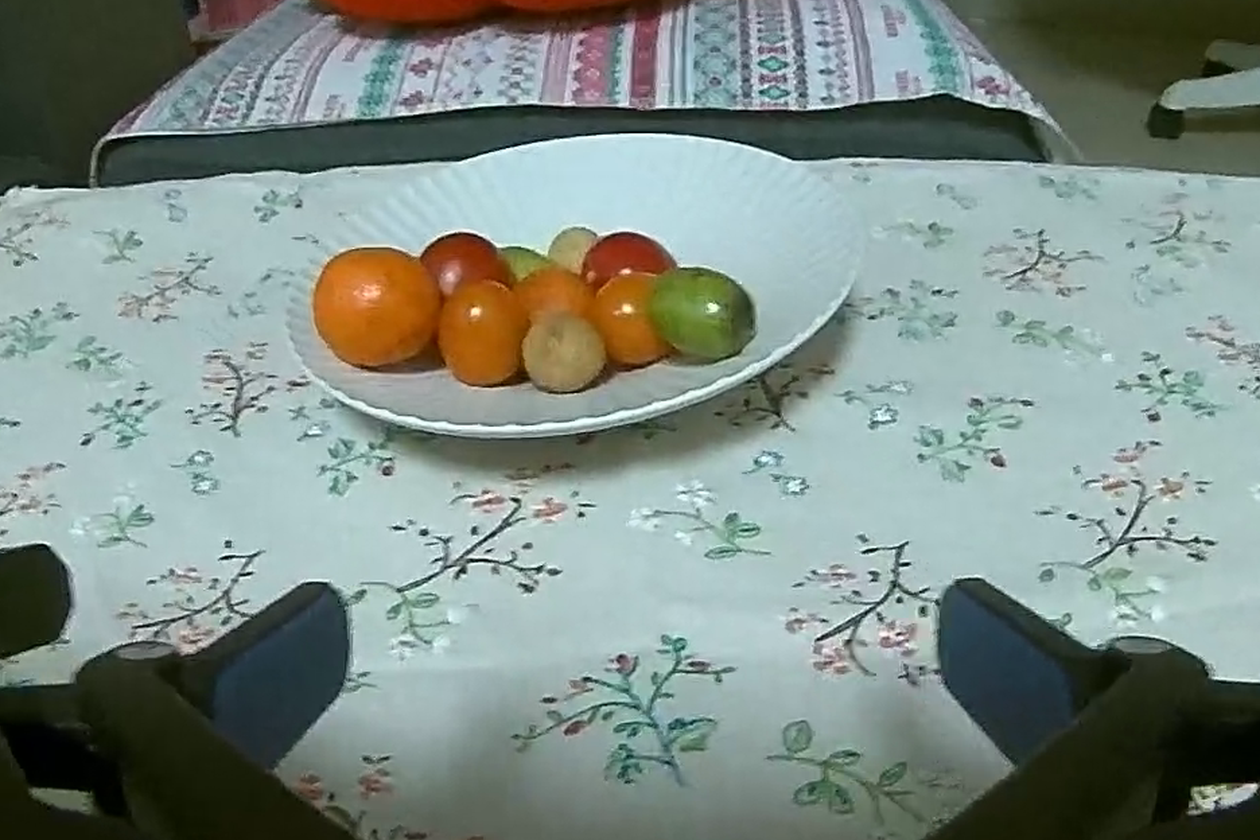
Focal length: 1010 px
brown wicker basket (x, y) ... no brown wicker basket visible
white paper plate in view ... yes
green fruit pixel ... 702,314
